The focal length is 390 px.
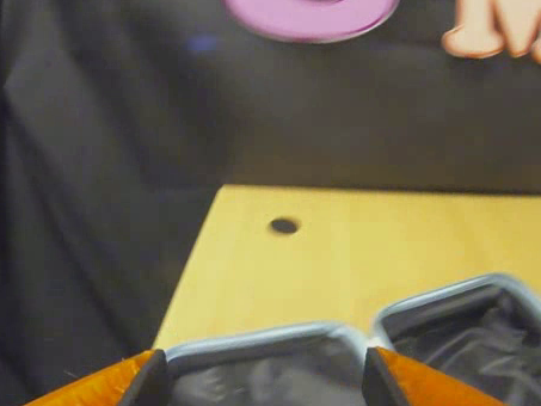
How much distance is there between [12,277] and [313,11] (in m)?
0.787

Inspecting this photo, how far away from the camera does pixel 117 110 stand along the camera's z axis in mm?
674

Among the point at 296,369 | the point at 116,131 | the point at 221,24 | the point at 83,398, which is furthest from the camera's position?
the point at 116,131

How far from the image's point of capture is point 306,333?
14.21 inches

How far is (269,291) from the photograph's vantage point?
1.697 ft

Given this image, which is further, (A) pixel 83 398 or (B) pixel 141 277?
(B) pixel 141 277

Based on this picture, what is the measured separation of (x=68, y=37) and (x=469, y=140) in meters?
0.800

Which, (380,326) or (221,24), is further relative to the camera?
(221,24)

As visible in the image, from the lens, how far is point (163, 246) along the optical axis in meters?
0.875

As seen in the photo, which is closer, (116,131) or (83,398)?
(83,398)

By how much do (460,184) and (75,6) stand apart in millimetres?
855

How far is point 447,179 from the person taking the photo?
0.736 metres

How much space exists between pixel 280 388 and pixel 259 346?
5.2cm

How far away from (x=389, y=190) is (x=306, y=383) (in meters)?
0.536

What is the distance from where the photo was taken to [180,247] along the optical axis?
2.908 feet

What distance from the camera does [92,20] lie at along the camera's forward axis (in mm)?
555

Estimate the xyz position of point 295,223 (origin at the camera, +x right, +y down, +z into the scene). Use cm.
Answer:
(4.4, 4.2, 67.6)

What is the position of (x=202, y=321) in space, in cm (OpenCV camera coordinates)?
(-8.7, 17.1, 45.8)

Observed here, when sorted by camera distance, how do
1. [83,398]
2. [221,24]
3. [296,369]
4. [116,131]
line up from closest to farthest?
[83,398]
[296,369]
[221,24]
[116,131]

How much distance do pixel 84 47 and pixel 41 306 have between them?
1.996 feet

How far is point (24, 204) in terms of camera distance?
0.656m

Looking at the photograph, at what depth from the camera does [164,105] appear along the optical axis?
0.673m

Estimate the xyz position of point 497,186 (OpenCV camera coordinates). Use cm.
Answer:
(49.7, -4.0, 73.3)
